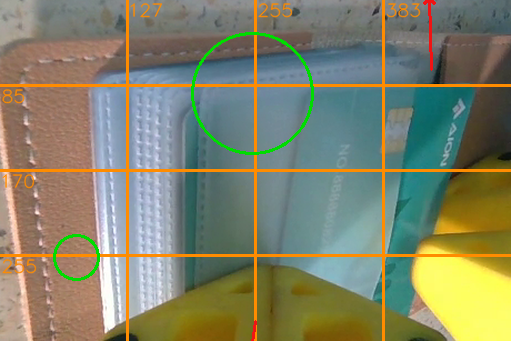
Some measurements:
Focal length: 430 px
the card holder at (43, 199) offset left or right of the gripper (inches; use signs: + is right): -1.4
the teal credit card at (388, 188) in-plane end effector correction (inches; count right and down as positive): +1.1, -0.5
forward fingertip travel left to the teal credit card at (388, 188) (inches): 0.9
